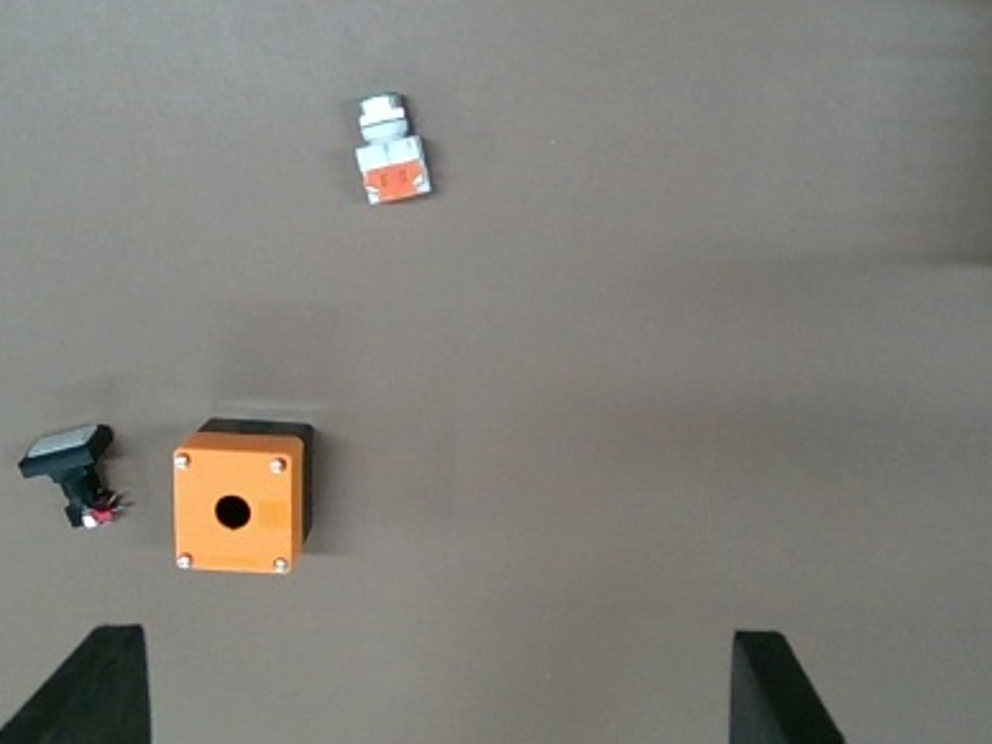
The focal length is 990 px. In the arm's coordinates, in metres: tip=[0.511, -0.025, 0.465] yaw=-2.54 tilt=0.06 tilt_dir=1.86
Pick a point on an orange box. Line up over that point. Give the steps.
Orange box: at (241, 469)
Where the gripper would land: (500, 301)
Gap right in the image ≈ -0.154 m
Gap up in the image ≈ -0.091 m
Image right, in the arm's axes = (cos(yaw), sin(yaw)) = (cos(-2.54), sin(-2.54)) = (-0.824, -0.566)
Image up, in the arm's axes = (-sin(yaw), cos(yaw)) = (0.566, -0.824)
Move = gap right × image right + gap up × image up = -0.154 × (-0.824, -0.566) + (-0.091) × (0.566, -0.824) = (0.075, 0.162) m
Goal = tip + move = (0.511, -0.025) + (0.075, 0.162) = (0.586, 0.137) m
Length of the move = √(0.075² + 0.162²) = 0.179 m
Lined up before moving (within 0.02 m)? 0.179 ≥ 0.02, so no
